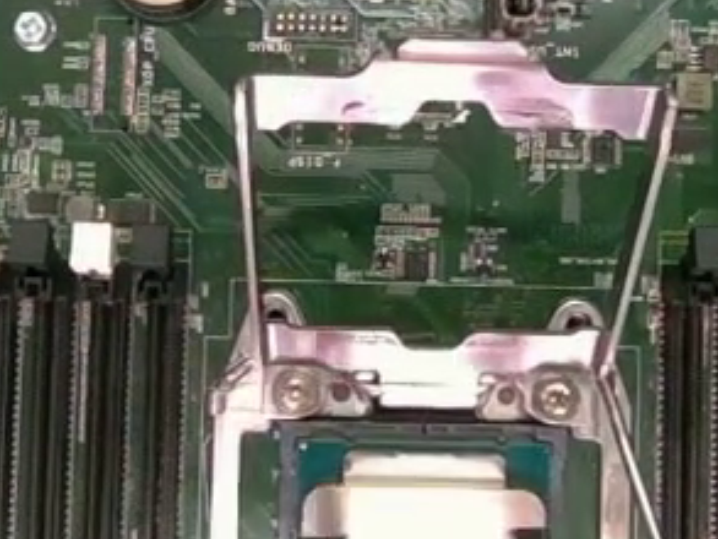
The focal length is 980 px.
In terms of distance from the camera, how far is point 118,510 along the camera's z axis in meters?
0.179

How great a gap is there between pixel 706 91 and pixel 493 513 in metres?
0.086

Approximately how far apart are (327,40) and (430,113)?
2.4cm

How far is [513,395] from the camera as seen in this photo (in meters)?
0.176

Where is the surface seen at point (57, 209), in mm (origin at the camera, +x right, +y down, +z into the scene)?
(-56, -11, 180)

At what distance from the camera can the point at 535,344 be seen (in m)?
0.178

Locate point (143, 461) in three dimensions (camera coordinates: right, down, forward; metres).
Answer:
(-0.039, 0.034, 0.179)

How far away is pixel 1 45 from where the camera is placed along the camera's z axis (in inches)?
7.05

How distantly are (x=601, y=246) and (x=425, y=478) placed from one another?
53mm

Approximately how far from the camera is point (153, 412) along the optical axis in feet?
0.586

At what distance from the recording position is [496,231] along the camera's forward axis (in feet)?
0.592

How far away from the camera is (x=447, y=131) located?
0.180 metres

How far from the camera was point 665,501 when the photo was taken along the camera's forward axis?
180mm

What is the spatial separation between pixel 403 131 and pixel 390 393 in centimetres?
4.8

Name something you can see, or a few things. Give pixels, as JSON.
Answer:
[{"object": "cpu cover", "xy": [447, 91]}]
